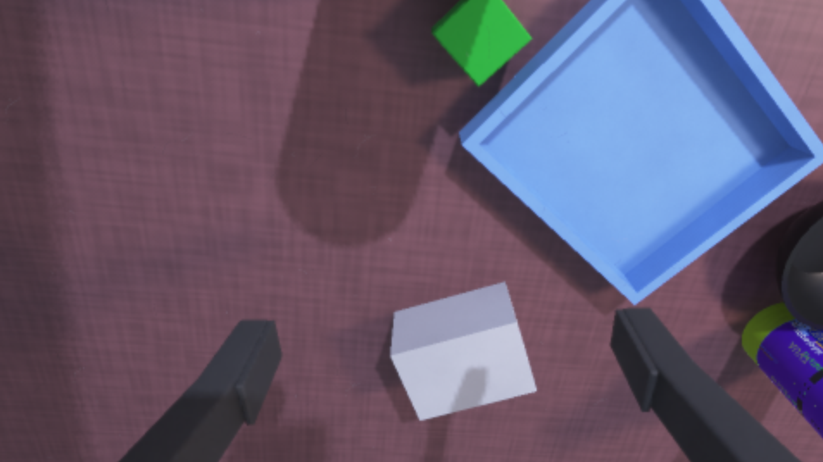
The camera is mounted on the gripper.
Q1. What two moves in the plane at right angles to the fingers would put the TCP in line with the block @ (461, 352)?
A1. right by 1.0 cm and down by 8.9 cm

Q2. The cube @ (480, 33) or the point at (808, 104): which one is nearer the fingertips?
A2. the cube @ (480, 33)

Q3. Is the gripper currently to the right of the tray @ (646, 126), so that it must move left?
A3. nope

